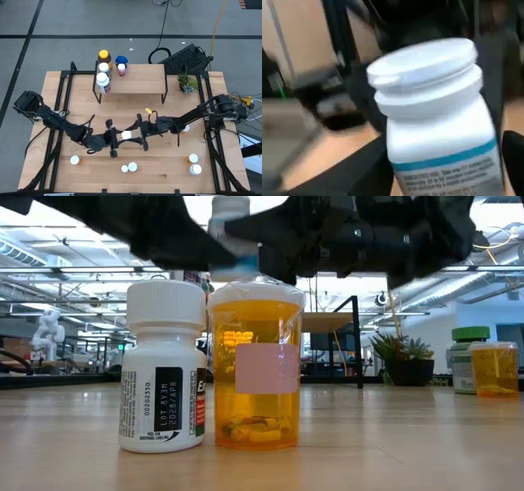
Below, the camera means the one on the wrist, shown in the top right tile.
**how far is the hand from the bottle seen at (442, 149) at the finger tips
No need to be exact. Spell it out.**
thirty-four millimetres

